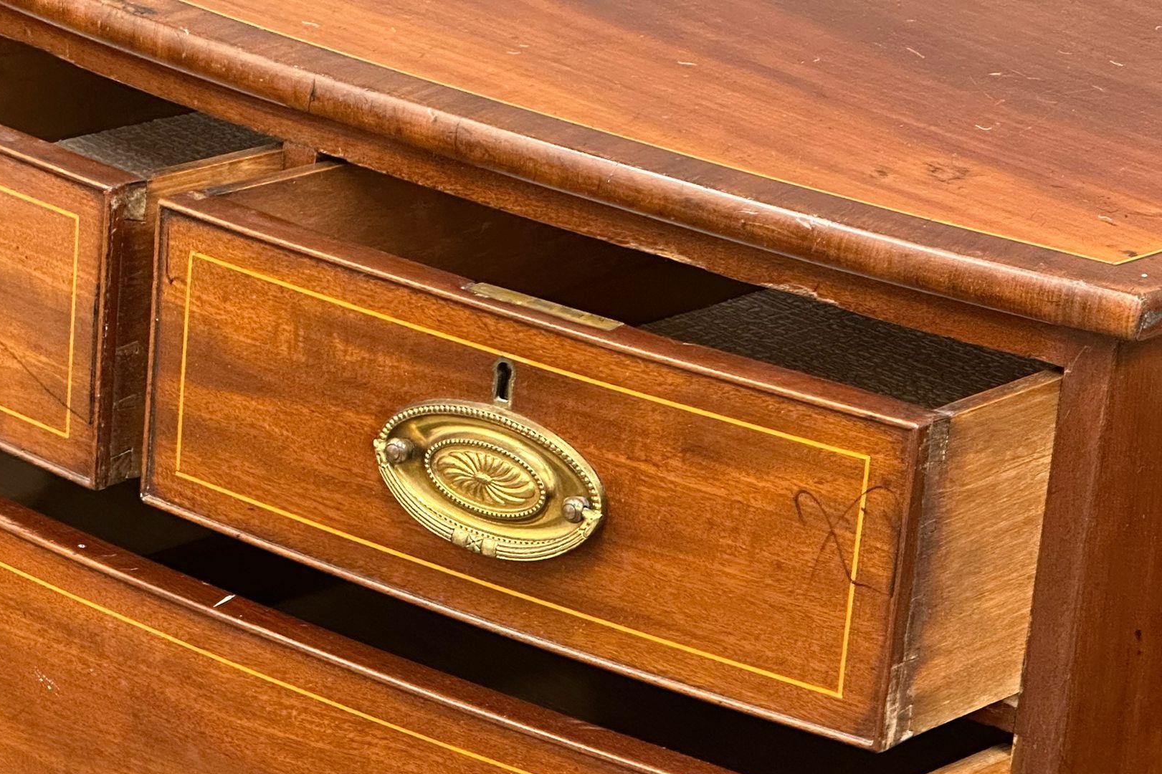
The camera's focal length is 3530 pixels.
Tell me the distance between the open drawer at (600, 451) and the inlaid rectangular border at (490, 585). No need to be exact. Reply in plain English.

As the crow flies, the open drawer at (600, 451) to the inlaid rectangular border at (490, 585) is 0.1 metres.

